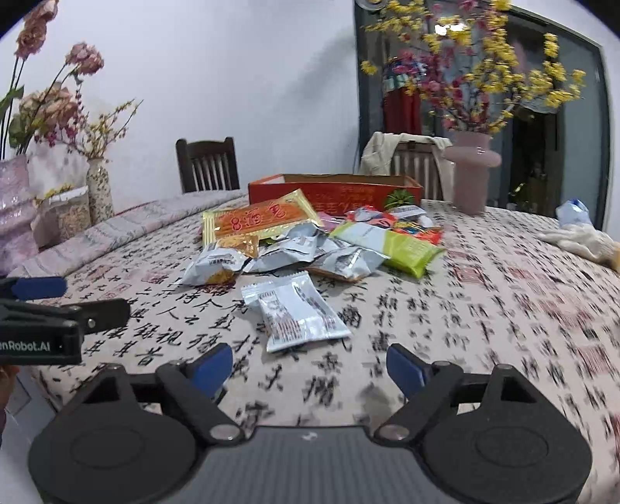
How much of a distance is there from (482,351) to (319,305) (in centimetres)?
12.8

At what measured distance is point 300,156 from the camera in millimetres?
1881

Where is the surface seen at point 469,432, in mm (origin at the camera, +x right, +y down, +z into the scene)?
(35, 34, 51)

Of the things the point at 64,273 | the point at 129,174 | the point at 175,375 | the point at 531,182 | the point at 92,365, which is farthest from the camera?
the point at 531,182

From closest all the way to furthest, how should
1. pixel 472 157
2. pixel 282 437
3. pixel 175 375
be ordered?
pixel 282 437 < pixel 175 375 < pixel 472 157

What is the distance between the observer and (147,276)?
307 millimetres

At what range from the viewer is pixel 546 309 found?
214mm

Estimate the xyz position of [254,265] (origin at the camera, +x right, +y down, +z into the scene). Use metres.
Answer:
(-0.060, -0.015, 0.304)

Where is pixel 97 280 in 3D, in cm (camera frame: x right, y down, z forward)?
(-28.0, 0.1, 30.3)

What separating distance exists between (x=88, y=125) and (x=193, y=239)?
0.52m

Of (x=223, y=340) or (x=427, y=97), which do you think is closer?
(x=223, y=340)

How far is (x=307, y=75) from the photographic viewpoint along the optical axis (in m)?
1.63

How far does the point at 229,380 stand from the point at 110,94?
94.4 cm

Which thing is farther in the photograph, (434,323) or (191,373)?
(434,323)

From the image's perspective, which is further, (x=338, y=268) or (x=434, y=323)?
(x=338, y=268)

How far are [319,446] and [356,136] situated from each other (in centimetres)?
206.0

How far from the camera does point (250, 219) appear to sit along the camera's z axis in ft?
1.32

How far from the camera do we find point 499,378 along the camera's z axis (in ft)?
0.24

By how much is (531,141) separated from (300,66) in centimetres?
308.6

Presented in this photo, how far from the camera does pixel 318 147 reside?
72.80 inches

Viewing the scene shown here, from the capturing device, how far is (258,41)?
131.9cm

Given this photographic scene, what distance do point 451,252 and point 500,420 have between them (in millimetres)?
341

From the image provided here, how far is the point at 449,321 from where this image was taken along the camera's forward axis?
0.698ft
